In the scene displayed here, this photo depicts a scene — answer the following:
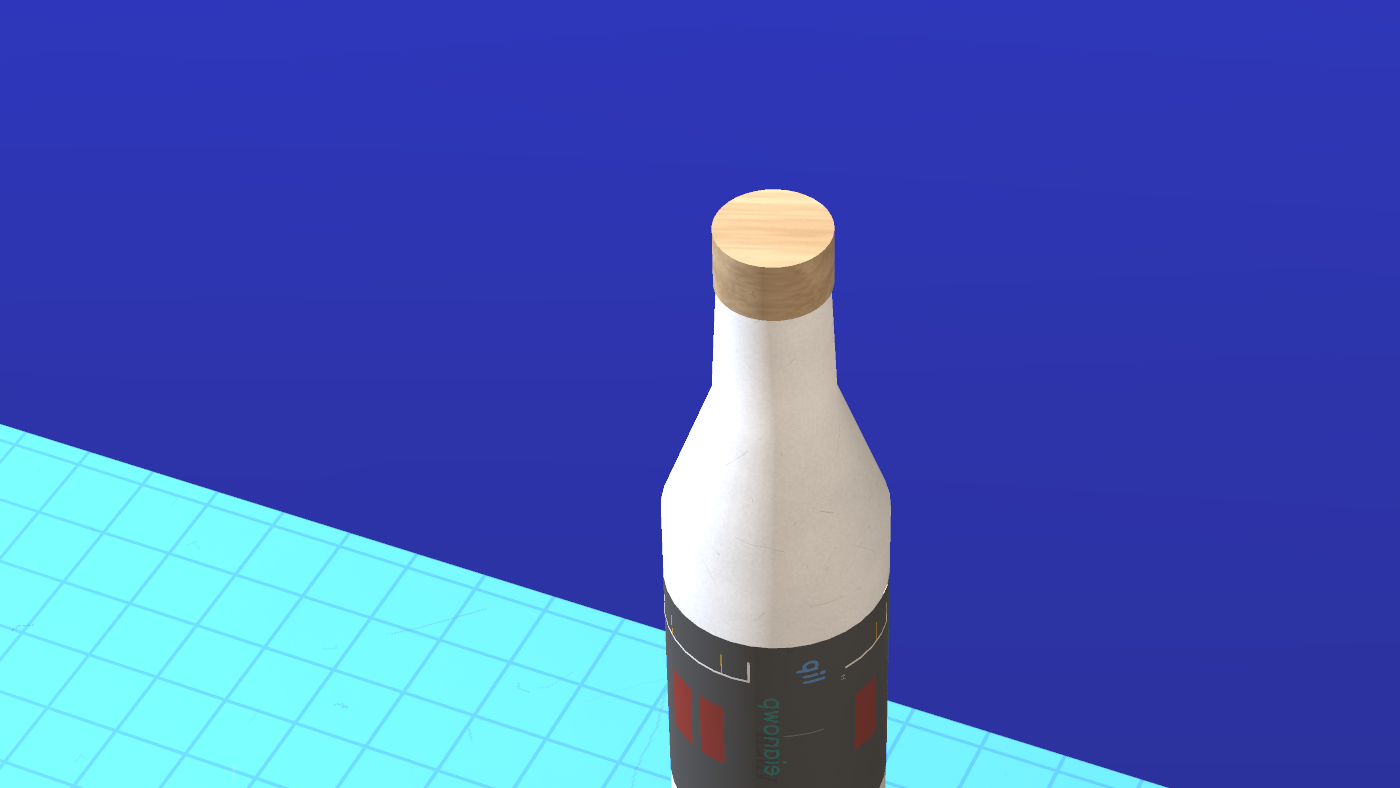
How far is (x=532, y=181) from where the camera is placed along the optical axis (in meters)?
1.52

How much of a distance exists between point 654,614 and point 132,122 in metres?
0.32

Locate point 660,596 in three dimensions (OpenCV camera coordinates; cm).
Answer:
(-1.8, 9.1, 165.6)

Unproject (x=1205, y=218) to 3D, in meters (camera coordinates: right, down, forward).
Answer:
(0.190, -0.066, 1.384)

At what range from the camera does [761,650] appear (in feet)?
3.13

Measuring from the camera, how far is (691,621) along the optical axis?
960 millimetres

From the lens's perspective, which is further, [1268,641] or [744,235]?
[1268,641]

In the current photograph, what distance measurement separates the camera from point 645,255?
1.52m

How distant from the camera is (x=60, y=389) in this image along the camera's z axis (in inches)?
68.72

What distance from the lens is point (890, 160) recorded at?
1432mm

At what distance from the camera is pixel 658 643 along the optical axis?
1114 millimetres

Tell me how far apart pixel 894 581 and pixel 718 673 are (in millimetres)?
624

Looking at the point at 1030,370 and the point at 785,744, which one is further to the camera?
the point at 1030,370

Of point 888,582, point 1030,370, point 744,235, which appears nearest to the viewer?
point 744,235

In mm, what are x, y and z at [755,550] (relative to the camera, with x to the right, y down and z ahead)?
(14, 40, 934)

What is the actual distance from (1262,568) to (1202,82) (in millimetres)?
237

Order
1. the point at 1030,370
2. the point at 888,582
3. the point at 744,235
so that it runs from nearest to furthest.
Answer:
the point at 744,235, the point at 888,582, the point at 1030,370

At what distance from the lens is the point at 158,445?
1741mm

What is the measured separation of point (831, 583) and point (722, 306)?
84 mm

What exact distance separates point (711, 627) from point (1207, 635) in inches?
23.89

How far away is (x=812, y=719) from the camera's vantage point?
3.189ft

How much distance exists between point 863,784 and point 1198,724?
1.910 ft
